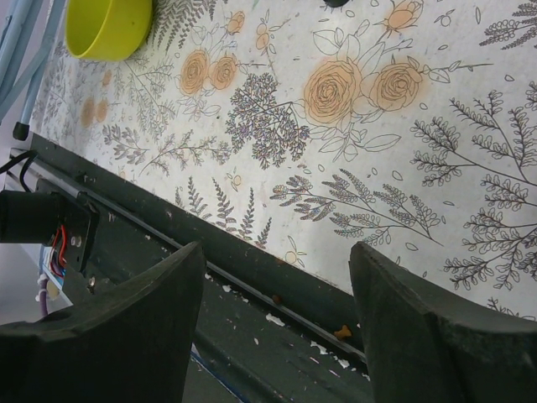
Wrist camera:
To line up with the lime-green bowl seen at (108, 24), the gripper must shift left.
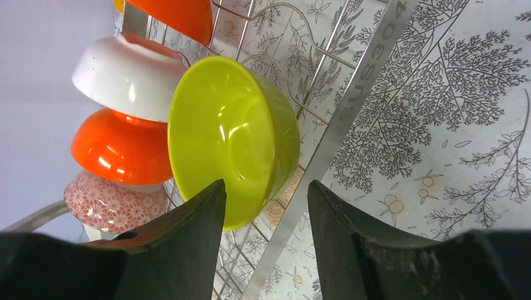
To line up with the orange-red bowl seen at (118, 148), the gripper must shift left.
